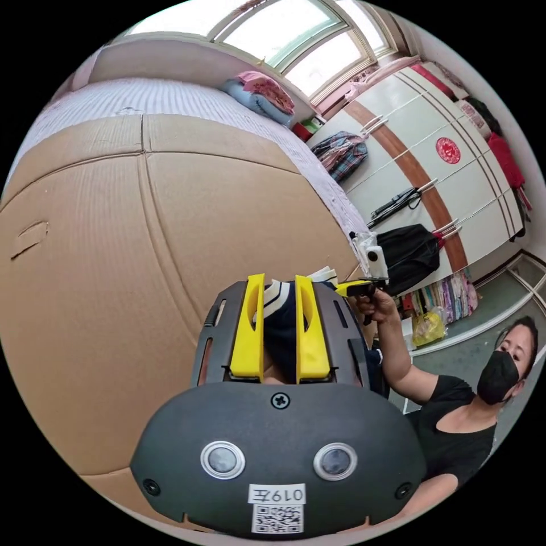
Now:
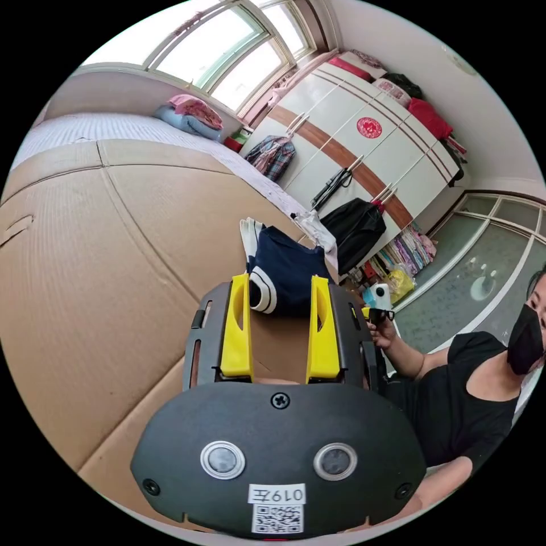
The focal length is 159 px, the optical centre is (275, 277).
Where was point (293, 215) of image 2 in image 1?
[352, 234]
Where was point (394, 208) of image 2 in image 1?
[453, 247]
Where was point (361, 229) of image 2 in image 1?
[414, 259]
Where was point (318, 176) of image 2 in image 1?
[385, 188]
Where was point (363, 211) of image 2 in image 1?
[422, 240]
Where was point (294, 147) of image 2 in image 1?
[367, 149]
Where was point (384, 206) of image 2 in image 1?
[444, 241]
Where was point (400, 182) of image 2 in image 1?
[466, 221]
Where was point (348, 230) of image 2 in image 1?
[401, 255]
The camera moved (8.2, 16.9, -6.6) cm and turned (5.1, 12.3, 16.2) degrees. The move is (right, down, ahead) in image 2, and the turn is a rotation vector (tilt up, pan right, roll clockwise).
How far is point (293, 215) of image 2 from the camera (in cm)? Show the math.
In image 1: (352, 234)
Lens distortion: too large to triangulate
Depth by eye ≈ 106.8 cm
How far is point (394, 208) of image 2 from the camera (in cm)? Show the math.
In image 1: (453, 247)
Lens distortion: too large to triangulate
Depth by eye ≈ 185.0 cm
